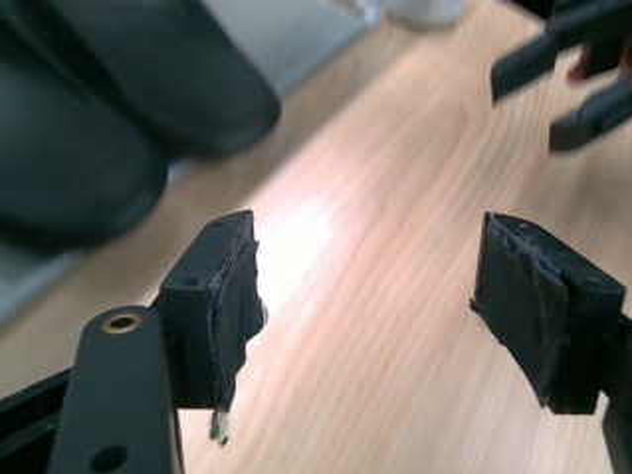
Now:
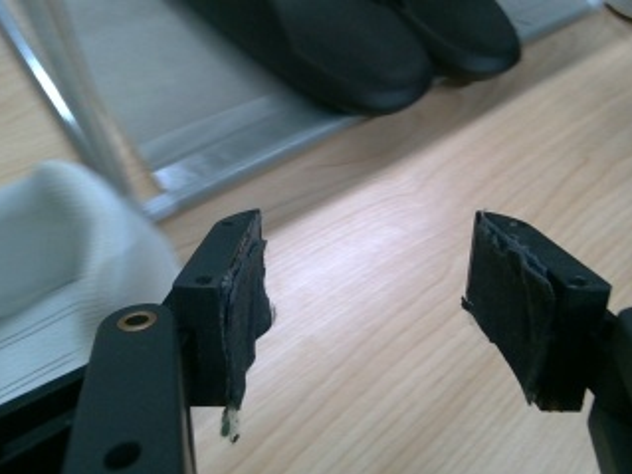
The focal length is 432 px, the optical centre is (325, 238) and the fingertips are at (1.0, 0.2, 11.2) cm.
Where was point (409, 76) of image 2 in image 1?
[130, 182]
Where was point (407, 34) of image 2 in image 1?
[126, 127]
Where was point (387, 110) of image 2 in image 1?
[120, 230]
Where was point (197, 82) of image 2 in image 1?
out of view
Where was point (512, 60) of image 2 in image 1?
[272, 119]
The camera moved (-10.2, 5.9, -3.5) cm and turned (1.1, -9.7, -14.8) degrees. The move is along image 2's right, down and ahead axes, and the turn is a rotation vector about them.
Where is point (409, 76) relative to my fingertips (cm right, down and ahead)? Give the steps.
Match in image 1: (130, 182)
Lens distortion: small
Without the rotation = (130, 182) rotated by (-1.1, 9.7, 14.8) degrees = (230, 157)
Shift in x = 230 − 409 = -179 px
Pixels from centre = 230 − 325 = -95 px
Depth = (focal length × move right − pixels from centre × move ahead) ÷ shift = (432 × (-10.2) − (-95) × (-3.5)) ÷ (-179) = (-4406.4 − 332.5) ÷ (-179) = -4738.9 ÷ (-179) = 26.5 cm
Right of the camera = (x − centre x) × depth ÷ focal length = (409 − 325) × 26.5 ÷ 432 = 5.2 cm
Down from the camera = (y − centre y) × depth ÷ focal length = (76 − 238) × 26.5 ÷ 432 = -9.9 cm
From the fingertips = (right, down, depth) − fingertips = (5.2, -9.9, 26.5) − (1.0, 0.2, 11.2) = (4.2, -10.1, 15.3) cm
Is that point where the fingertips would close? no
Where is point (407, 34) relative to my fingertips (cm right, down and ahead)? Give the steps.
Match in image 1: (126, 127)
Lens distortion: small
Without the rotation = (126, 127) rotated by (-1.1, 9.7, 14.8) degrees = (240, 106)
Shift in x = 240 − 407 = -167 px
Pixels from centre = 240 − 325 = -85 px
Depth = (focal length × move right − pixels from centre × move ahead) ÷ shift = (432 × (-10.2) − (-85) × (-3.5)) ÷ (-167) = (-4406.4 − 297.5) ÷ (-167) = -4703.9 ÷ (-167) = 28.2 cm
Right of the camera = (x − centre x) × depth ÷ focal length = (407 − 325) × 28.2 ÷ 432 = 5.4 cm
Down from the camera = (y − centre y) × depth ÷ focal length = (34 − 238) × 28.2 ÷ 432 = -13.3 cm
From the fingertips = (right, down, depth) − fingertips = (5.4, -13.3, 28.2) − (1.0, 0.2, 11.2) = (4.4, -13.5, 17.0) cm
Is that point where the fingertips would close? no
